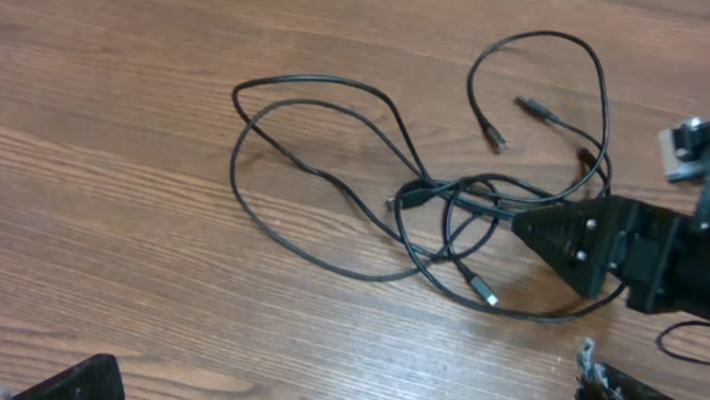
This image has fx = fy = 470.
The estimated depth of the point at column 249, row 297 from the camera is 39.7 cm.
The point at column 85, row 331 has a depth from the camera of 37.5 cm.
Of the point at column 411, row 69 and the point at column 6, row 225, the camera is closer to the point at column 6, row 225.
